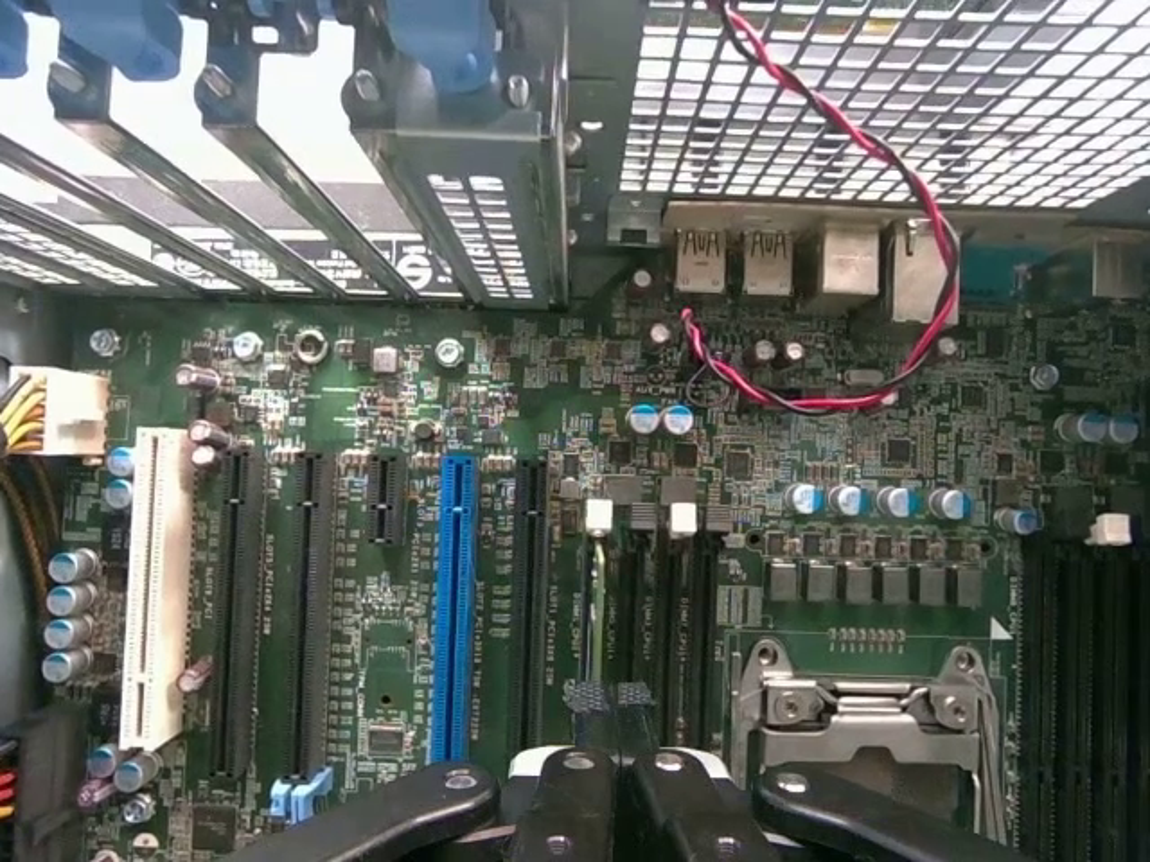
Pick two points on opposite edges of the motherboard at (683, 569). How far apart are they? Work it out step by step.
True span ~ 26.9 cm
Edge pixels: (90, 582), (1020, 562)
Span in pixels = sqrt((1020 - 90)**2 + (582 - 562)**2) = 930 px
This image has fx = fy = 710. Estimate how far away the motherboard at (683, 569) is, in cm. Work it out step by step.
Distance = focal length * true span / span in pixels = 710 * 26.9 / 930 = 20.5 cm
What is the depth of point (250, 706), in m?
0.20
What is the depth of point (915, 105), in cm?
12.3
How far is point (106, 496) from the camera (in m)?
0.20
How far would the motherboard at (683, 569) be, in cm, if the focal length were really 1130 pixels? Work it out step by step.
Distance = focal length * true span / span in pixels = 1130 * 26.9 / 930 = 32.7 cm
